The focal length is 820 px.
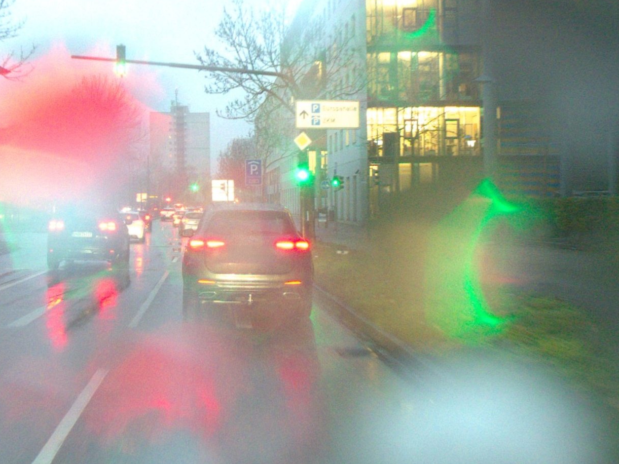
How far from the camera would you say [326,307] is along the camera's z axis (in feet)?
35.3

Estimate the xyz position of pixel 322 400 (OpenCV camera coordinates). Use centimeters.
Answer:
(16, 207, 1060)

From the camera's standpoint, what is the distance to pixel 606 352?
7106mm

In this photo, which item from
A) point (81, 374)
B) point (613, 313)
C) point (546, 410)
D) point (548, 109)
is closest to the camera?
point (546, 410)

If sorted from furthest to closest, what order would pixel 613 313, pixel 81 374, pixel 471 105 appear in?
1. pixel 471 105
2. pixel 613 313
3. pixel 81 374

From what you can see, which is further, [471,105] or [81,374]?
[471,105]

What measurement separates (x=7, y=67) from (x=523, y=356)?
77.2ft

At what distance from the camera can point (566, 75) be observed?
49.7 meters

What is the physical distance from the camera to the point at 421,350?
8.20m

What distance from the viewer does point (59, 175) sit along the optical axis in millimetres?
19466

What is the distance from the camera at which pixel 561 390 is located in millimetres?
6025

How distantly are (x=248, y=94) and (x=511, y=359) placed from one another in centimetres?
1853

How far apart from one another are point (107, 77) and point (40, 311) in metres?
54.9

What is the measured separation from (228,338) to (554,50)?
49.1 meters

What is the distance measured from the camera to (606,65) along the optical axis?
55.1 metres

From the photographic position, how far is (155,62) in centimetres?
2429

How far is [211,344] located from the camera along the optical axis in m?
10.5

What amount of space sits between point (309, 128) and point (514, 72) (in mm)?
33341

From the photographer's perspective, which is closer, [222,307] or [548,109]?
[222,307]

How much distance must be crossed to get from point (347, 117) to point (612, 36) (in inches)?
1451

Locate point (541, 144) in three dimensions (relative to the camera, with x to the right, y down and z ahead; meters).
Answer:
(15.25, -5.48, 54.75)

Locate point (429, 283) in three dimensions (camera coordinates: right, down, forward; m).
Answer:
(1.92, 0.79, 13.34)

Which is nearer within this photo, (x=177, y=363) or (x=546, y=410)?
(x=546, y=410)
